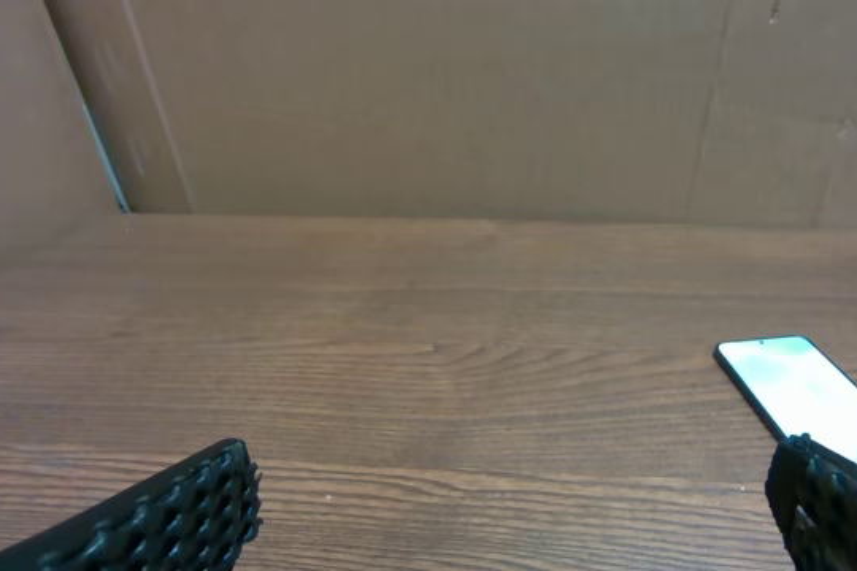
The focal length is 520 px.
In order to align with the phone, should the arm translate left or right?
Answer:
Right.
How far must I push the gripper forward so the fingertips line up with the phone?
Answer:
Approximately 20.7 cm.
